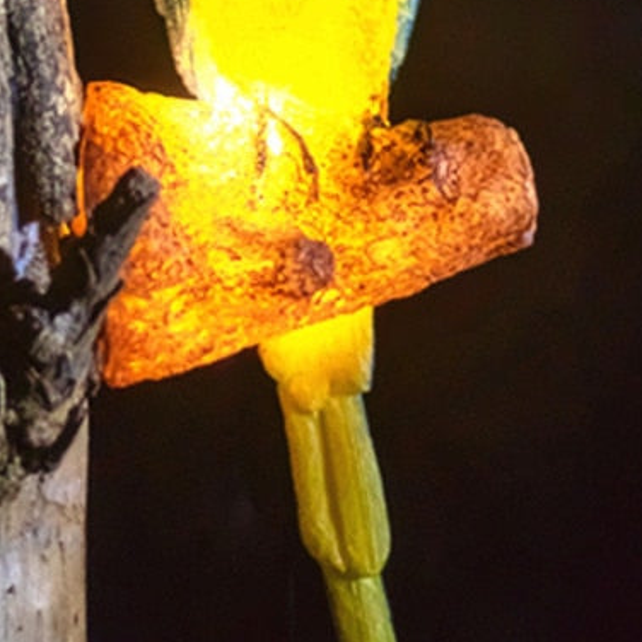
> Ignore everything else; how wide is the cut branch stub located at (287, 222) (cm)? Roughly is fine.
6 cm.
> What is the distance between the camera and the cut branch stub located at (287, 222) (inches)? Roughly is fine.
20 in.
